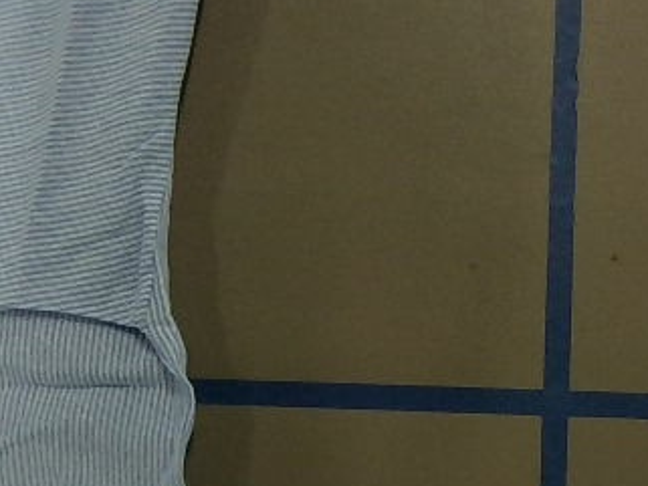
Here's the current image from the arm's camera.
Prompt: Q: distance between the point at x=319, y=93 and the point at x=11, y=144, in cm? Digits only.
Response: 12.1

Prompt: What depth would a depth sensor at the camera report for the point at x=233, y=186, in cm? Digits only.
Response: 37.0

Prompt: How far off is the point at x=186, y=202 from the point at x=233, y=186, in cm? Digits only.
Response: 1.9

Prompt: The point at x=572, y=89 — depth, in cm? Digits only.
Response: 36.5

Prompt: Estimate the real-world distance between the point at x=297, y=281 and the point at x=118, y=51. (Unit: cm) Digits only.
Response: 11.2

